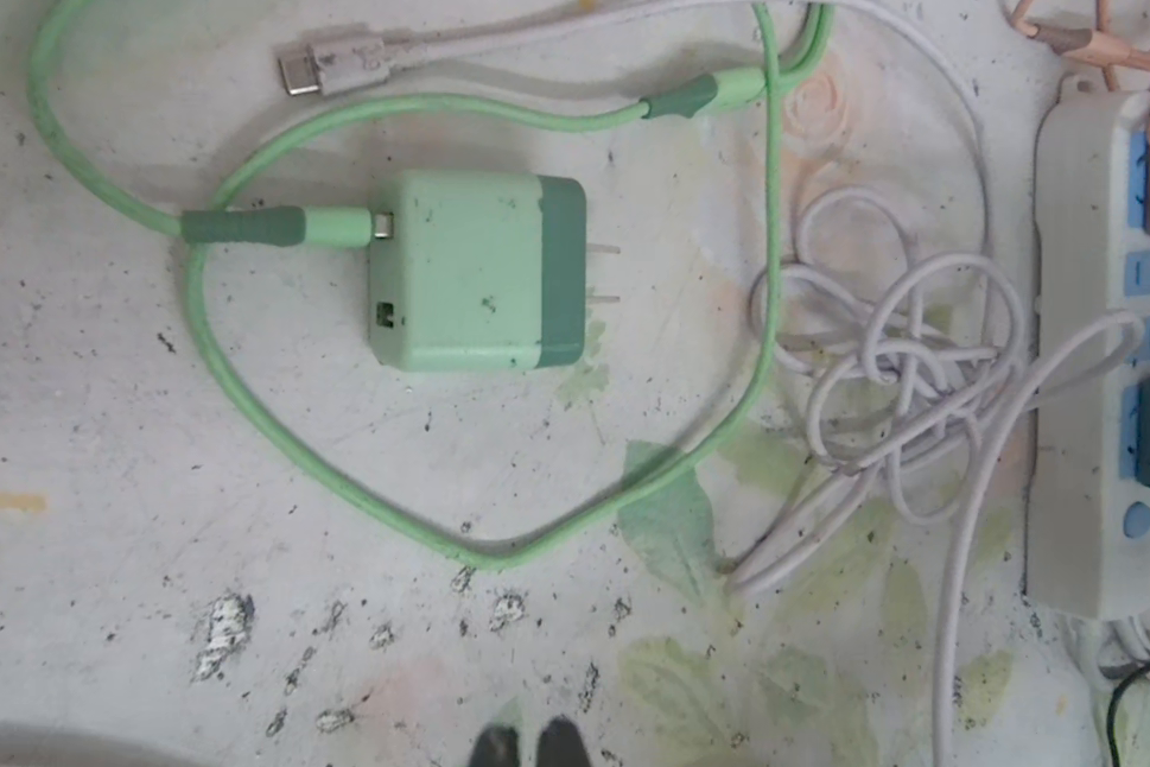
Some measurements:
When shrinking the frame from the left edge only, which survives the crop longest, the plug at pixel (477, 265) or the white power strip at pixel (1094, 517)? the white power strip
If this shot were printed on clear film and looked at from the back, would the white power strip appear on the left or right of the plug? left
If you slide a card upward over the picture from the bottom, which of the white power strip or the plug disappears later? the plug
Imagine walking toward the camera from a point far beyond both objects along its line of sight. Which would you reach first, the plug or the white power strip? the white power strip
